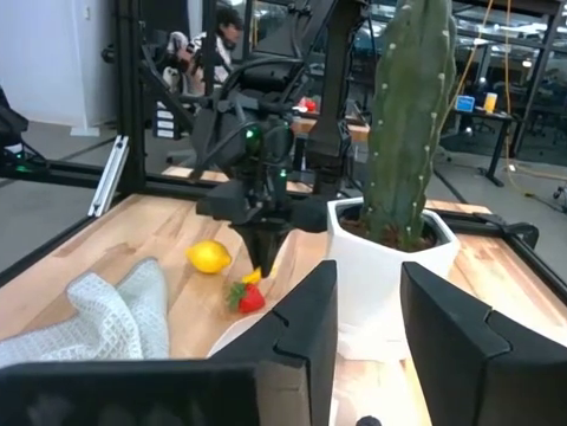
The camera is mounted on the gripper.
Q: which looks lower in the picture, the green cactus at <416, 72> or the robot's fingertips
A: The robot's fingertips.
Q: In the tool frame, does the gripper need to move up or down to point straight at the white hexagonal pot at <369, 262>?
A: down
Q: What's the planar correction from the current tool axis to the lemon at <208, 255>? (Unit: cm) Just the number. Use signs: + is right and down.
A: -18.4, 17.1
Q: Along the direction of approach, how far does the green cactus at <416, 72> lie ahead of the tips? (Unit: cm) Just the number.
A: 25.3
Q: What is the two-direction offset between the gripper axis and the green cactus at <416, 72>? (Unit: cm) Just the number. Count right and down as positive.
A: 5.3, -5.2
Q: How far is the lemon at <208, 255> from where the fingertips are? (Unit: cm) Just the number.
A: 43.2
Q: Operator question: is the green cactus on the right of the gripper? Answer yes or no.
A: Yes.
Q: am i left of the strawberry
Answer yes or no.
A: No.
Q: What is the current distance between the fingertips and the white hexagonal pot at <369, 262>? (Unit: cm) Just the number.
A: 25.4
